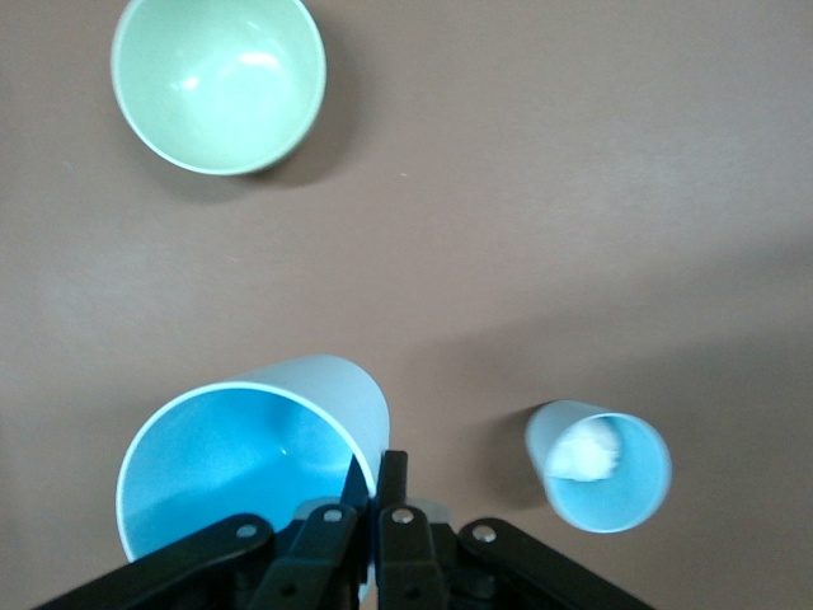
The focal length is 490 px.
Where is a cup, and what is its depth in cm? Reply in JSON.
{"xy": [616, 502], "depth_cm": 32.7}
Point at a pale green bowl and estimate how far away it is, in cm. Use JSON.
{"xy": [219, 81], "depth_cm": 35.5}
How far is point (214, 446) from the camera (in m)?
0.17
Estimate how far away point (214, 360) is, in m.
0.38
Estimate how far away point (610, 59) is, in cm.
37.0
